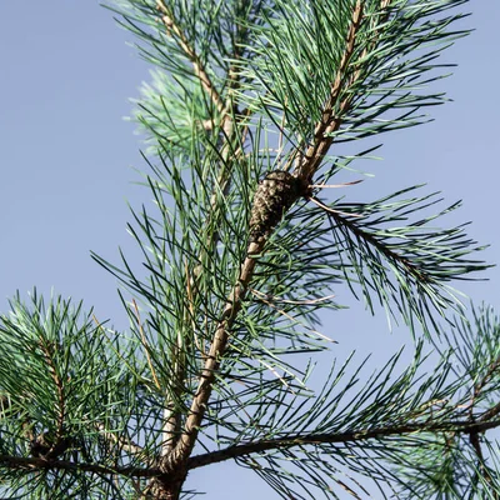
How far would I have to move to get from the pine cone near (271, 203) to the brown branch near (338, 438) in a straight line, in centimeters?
15.6 cm
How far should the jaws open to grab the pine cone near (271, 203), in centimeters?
2.0 cm
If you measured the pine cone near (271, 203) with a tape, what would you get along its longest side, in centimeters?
4.2 cm
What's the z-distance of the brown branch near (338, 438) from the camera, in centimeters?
79.8 cm
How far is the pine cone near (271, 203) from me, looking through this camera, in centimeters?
73.8 cm
